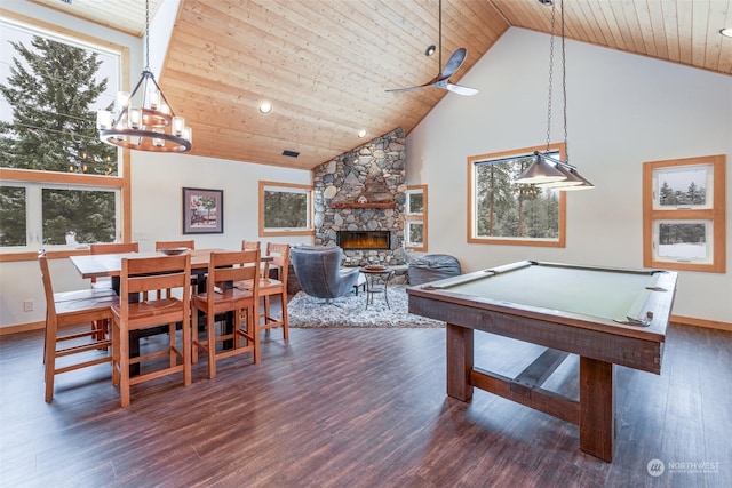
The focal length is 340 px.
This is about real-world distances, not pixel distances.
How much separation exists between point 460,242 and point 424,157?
203cm

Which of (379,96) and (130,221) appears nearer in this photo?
(130,221)

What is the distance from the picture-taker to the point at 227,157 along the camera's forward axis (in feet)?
20.3

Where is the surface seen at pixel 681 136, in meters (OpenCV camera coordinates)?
(4.21, -1.44, 4.57)

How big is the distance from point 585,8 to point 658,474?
491cm

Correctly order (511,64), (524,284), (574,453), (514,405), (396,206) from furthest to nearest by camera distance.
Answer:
(396,206) → (511,64) → (524,284) → (514,405) → (574,453)

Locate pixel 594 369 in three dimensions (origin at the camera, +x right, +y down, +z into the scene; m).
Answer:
(1.34, 0.74, 2.00)

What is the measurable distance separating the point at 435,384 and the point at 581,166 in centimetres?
446

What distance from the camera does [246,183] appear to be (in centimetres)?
654

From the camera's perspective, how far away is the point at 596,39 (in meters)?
5.01

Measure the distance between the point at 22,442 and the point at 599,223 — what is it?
6730mm

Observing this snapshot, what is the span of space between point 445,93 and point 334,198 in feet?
10.3

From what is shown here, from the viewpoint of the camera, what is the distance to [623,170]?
5.03 meters

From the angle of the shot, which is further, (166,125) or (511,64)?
(511,64)

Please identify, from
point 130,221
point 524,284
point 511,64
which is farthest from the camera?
point 511,64

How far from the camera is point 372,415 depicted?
96.3 inches

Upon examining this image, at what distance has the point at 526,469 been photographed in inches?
75.5

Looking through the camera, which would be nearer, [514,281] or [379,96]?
[514,281]

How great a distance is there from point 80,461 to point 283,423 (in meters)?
1.14

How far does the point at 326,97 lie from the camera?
566 centimetres

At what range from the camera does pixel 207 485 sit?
179 cm

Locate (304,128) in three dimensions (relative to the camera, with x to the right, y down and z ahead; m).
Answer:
(-1.10, -2.08, 6.17)

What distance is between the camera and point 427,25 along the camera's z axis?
5180 mm
